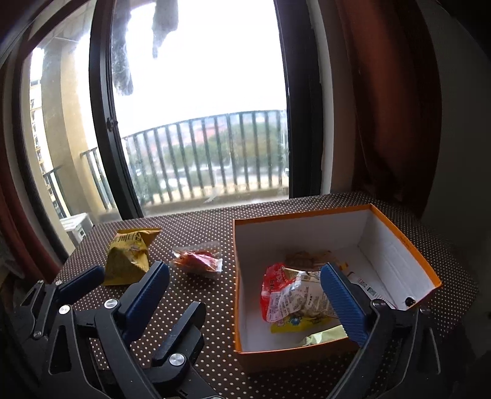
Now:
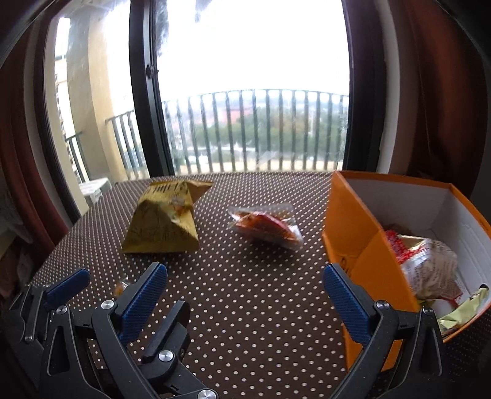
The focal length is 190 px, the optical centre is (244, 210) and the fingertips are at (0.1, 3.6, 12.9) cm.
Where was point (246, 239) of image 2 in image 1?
[183, 272]
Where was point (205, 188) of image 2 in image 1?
[155, 234]
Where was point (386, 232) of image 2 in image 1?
[275, 265]
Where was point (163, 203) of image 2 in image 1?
[125, 250]
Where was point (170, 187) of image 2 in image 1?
[129, 237]
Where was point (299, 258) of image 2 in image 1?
[219, 284]
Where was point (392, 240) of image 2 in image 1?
[280, 270]
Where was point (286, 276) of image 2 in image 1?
[208, 298]
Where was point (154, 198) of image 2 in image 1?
[119, 246]
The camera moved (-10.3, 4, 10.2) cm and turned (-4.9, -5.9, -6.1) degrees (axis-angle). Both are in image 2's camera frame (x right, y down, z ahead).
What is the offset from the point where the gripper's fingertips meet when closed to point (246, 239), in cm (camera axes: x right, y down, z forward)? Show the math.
Match in image 1: (183, 272)
Lens distortion: too large to triangulate
Depth ≈ 29.5 cm
Right of the camera = (x - centre x) × depth / focal length = (246 - 244) × 29.5 / 190 = 0.3 cm
Down from the camera = (y - centre y) × depth / focal length = (239 - 210) × 29.5 / 190 = 4.5 cm
From the fingertips = (right, down, depth) - fingertips = (0.3, 4.5, 29.5) - (0.1, 3.6, 12.9) = (0.2, 0.9, 16.6) cm
If I closed now, would that point be between the fingertips? no
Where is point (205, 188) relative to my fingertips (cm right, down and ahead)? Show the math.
Match in image 1: (155, 234)
Lens distortion: too large to triangulate
Depth ≈ 33.7 cm
Right of the camera ≈ -7.1 cm
Down from the camera ≈ -3.9 cm
From the fingertips = (right, down, depth) - fingertips = (-7.1, -3.9, 33.7) - (0.1, 3.6, 12.9) = (-7.2, -7.5, 20.8) cm
If I closed now, would that point be between the fingertips? no
